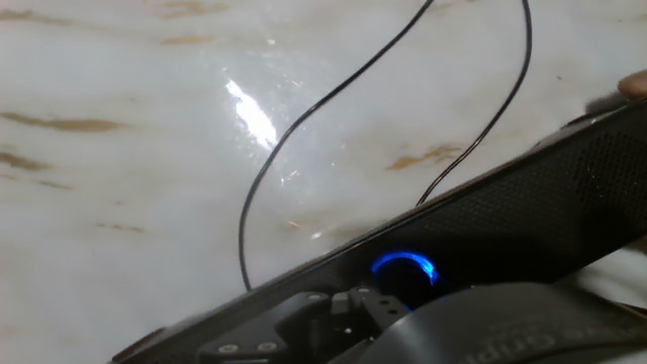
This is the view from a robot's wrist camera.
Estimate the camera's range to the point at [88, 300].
26.7 cm
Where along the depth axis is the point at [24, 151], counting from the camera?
26.4 cm
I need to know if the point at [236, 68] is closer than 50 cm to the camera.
yes
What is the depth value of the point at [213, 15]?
26.9 cm
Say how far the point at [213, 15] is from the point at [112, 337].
19.7 cm
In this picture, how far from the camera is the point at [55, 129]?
26.5 cm
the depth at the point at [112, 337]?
26.9 cm
